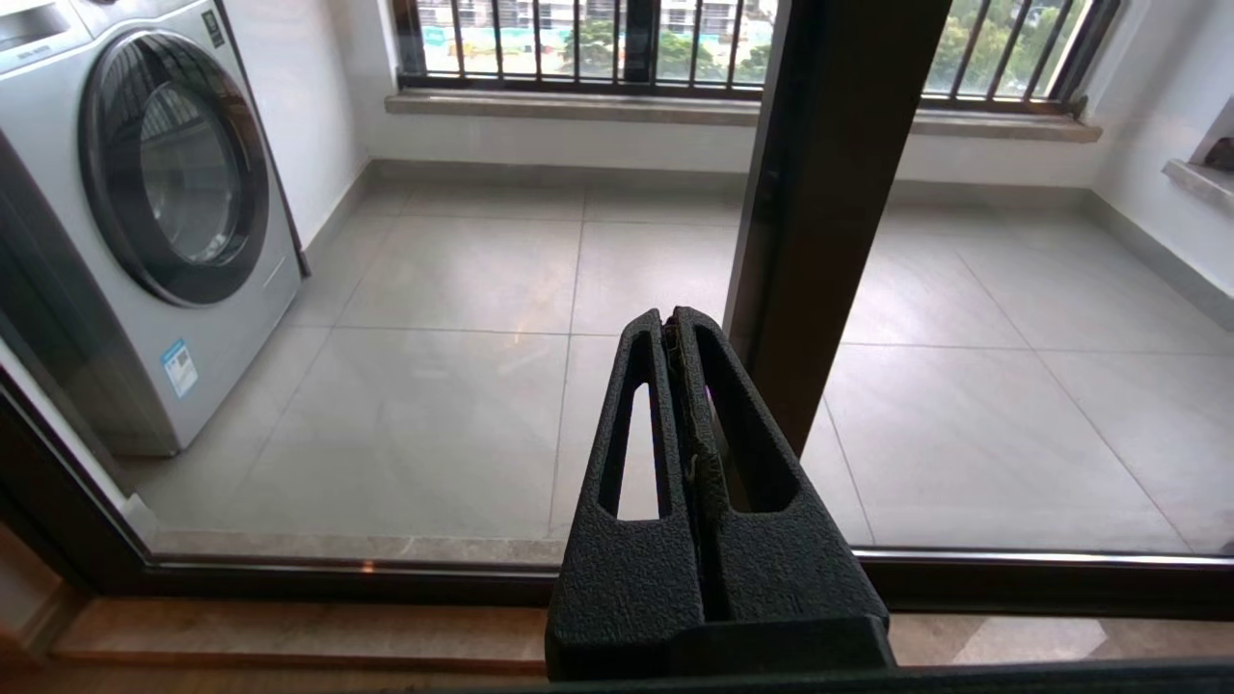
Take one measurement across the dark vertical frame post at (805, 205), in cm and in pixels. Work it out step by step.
Actual span ≈ 12.2 cm
Edge pixels: (748, 187), (875, 227)
Apparent span = √((875 − 748)² + (227 − 187)²) = 133 px
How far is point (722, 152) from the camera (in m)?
2.15
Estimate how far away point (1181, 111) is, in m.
1.86
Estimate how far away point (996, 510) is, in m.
1.23
